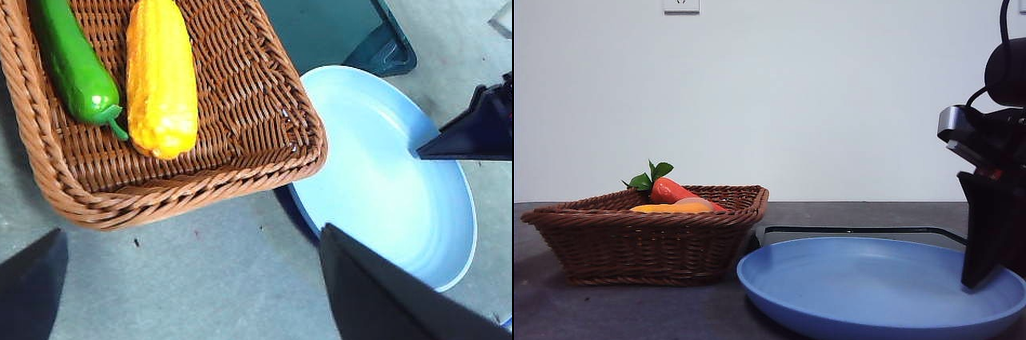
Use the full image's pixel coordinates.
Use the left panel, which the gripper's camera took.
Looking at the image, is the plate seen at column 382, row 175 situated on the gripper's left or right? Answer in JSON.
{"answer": "right"}
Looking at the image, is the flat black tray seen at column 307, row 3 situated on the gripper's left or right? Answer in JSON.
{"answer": "right"}
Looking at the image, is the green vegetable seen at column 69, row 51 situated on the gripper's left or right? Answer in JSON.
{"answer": "left"}
